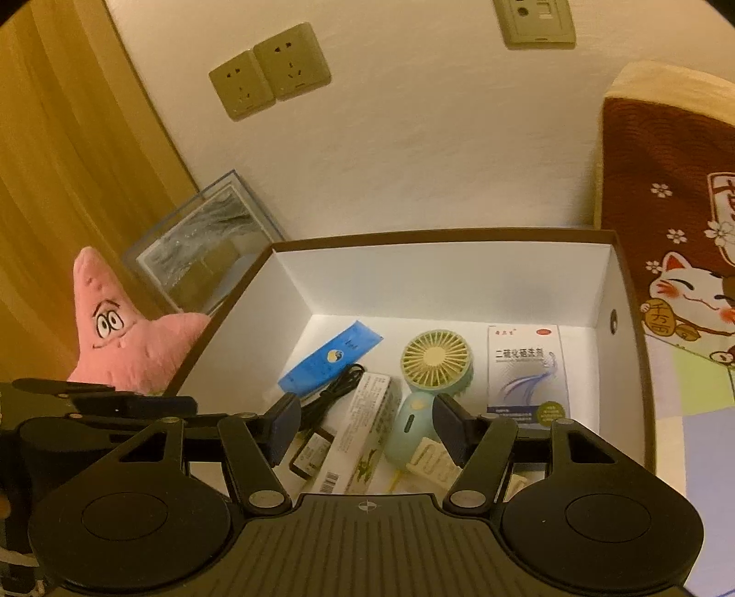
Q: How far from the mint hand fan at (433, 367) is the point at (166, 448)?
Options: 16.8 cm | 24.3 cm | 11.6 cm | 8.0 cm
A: 24.3 cm
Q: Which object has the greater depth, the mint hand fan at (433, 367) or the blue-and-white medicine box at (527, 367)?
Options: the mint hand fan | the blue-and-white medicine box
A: the mint hand fan
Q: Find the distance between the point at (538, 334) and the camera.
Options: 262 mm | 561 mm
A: 262 mm
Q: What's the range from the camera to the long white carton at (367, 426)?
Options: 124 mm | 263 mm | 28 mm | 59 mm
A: 263 mm
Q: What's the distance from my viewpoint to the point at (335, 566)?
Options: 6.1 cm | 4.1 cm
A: 4.1 cm
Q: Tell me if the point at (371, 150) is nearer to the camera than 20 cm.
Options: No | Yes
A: No
